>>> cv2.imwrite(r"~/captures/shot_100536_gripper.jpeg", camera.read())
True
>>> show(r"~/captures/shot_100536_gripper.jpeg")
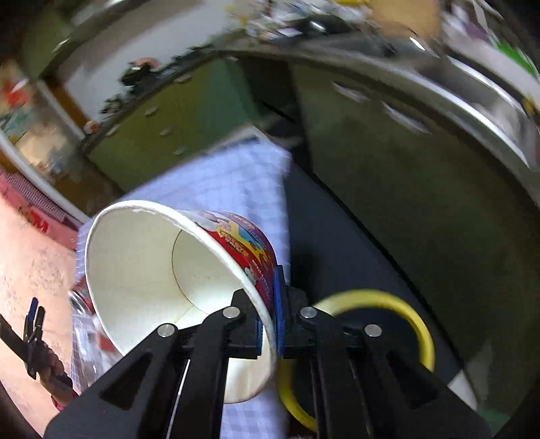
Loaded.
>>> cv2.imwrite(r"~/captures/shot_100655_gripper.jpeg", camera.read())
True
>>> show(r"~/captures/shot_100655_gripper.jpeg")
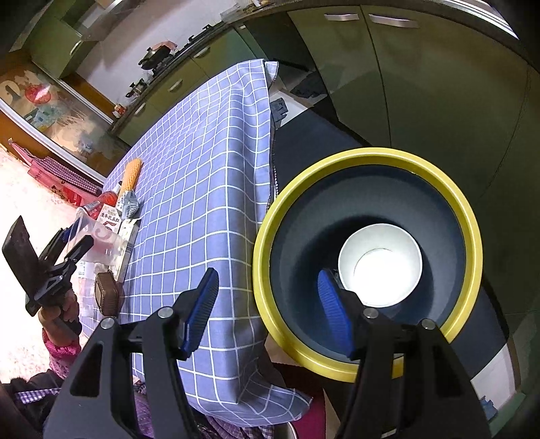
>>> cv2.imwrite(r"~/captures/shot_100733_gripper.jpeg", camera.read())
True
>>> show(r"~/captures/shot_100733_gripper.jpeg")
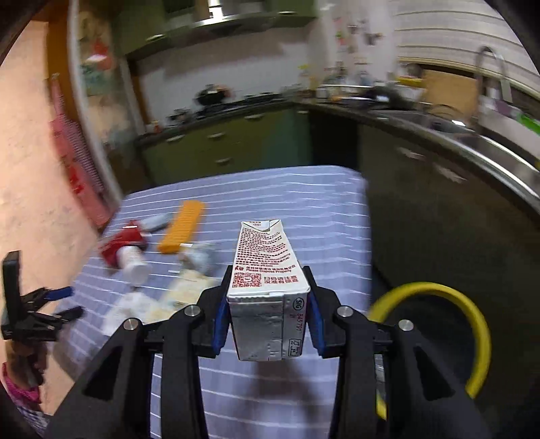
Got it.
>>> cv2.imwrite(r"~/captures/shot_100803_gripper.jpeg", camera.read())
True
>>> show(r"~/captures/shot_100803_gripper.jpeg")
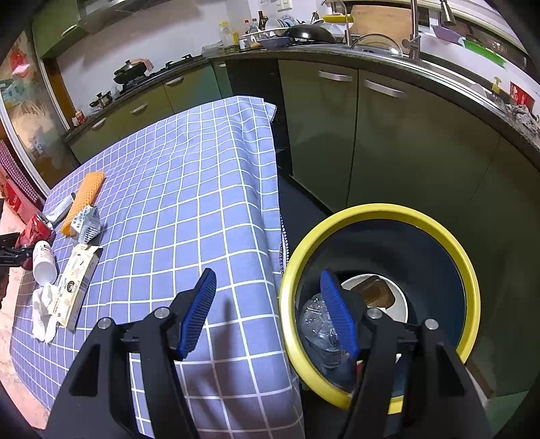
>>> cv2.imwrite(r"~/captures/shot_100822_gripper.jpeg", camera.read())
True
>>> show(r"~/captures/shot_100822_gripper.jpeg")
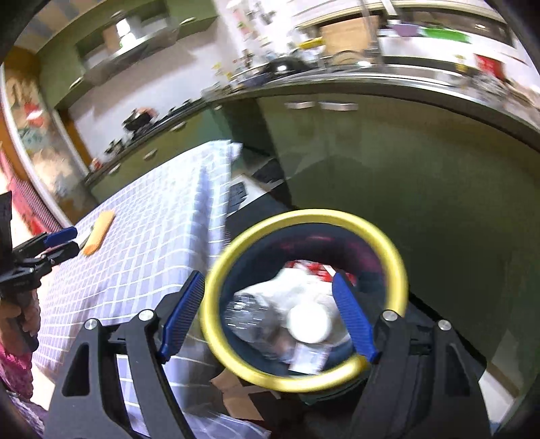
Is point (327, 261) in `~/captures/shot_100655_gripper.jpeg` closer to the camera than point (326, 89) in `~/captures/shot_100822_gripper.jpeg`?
yes
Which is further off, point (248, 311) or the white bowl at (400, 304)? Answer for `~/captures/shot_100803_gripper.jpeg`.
the white bowl at (400, 304)
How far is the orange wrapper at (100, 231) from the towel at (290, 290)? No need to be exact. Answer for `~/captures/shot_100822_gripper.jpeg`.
approximately 45 cm
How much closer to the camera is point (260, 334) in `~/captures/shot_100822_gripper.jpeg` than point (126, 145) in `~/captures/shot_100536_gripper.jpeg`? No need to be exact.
102 cm
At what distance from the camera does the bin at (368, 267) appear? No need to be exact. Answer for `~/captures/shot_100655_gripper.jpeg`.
approximately 30 cm
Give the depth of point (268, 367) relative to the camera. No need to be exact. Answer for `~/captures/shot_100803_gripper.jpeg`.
approximately 11 cm
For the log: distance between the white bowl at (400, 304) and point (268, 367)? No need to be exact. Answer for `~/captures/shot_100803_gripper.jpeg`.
approximately 28 cm
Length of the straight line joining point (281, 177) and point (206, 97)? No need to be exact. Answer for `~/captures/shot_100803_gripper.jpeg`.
approximately 87 cm
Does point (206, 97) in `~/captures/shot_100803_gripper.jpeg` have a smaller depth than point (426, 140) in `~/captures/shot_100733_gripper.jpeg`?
no
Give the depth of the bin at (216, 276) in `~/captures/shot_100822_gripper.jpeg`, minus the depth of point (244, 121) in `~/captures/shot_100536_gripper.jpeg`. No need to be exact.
-135 cm
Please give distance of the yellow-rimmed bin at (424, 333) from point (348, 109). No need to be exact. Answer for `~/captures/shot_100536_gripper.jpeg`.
approximately 59 cm
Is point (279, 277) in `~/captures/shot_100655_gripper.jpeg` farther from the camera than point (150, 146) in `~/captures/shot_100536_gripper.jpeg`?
no
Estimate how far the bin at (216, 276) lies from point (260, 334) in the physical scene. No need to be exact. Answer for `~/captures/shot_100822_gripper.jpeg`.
approximately 9 cm
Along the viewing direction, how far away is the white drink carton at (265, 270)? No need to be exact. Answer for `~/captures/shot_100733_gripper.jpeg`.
approximately 10 cm
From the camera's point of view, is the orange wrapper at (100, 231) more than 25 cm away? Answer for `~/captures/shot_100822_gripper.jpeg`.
yes
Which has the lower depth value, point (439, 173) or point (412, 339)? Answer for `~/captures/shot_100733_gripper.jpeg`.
point (412, 339)
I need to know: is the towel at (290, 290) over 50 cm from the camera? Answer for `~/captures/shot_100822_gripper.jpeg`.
no
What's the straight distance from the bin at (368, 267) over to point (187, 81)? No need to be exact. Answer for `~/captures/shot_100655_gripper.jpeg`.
approximately 166 cm
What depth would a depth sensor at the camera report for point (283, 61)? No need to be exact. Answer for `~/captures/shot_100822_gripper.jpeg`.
approximately 90 cm
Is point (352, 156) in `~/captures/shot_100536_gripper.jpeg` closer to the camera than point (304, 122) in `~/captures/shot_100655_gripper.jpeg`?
yes
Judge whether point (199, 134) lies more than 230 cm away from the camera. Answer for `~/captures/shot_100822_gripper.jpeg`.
no
